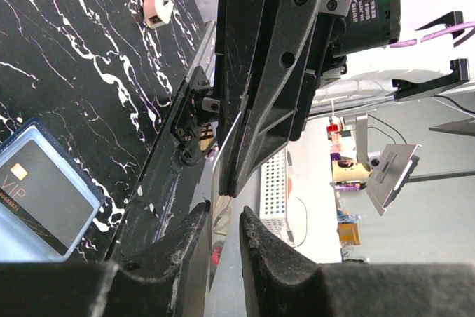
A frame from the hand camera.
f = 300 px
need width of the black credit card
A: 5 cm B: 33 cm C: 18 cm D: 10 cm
A
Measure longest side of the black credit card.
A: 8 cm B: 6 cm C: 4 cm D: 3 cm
A
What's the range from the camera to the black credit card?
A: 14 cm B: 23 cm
B
